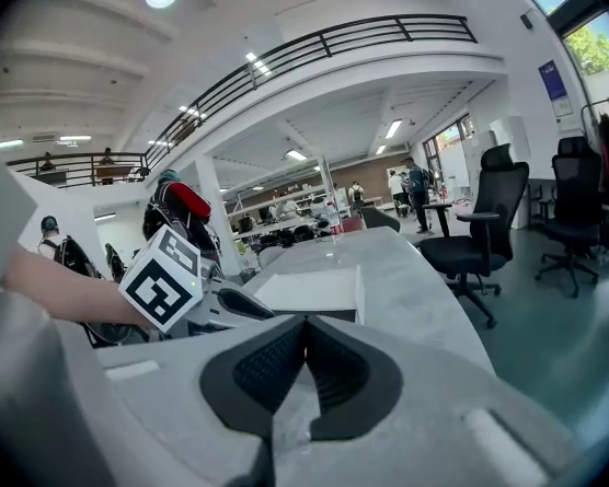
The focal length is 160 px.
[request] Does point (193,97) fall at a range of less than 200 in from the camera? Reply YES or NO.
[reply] YES.
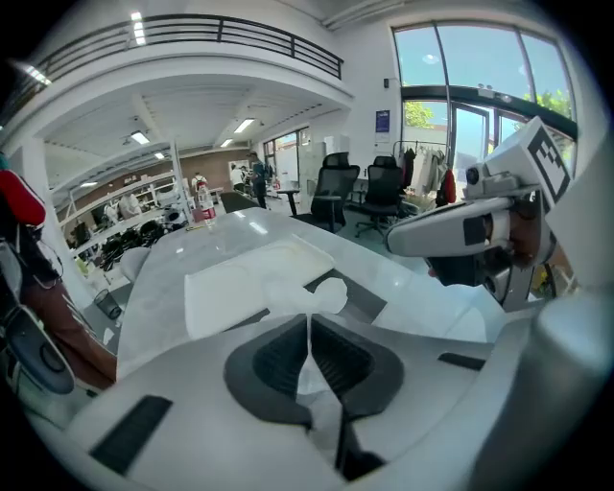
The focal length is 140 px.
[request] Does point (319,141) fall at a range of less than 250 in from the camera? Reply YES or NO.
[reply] YES.
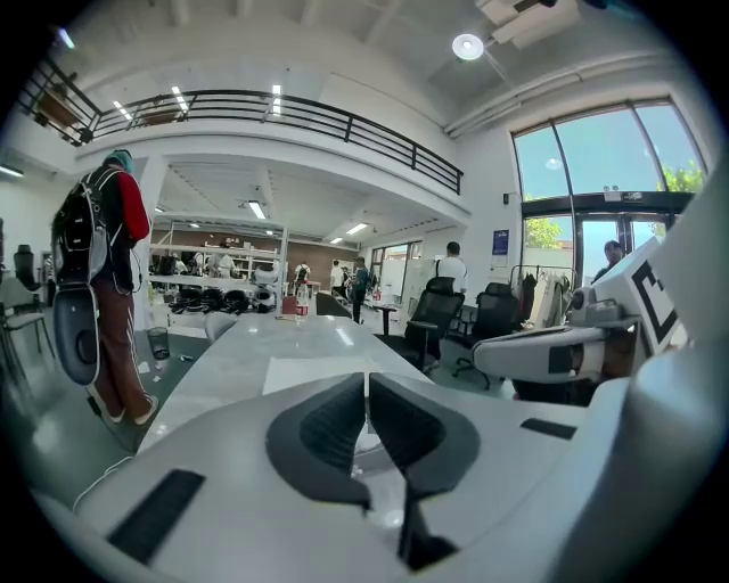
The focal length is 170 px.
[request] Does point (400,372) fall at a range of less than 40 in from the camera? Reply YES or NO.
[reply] YES.
